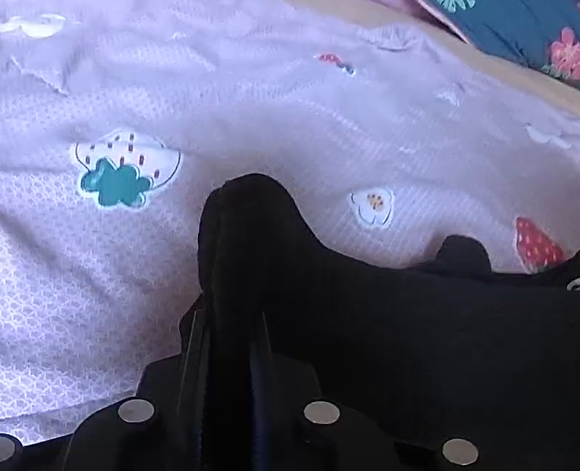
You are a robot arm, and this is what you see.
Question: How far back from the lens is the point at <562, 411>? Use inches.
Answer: 7.2 in

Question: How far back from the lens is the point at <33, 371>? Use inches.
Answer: 5.5 in

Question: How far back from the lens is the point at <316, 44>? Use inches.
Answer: 18.2 in

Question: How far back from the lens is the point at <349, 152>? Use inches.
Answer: 12.6 in

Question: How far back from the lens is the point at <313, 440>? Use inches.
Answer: 2.9 in

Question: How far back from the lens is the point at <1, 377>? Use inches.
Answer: 5.2 in

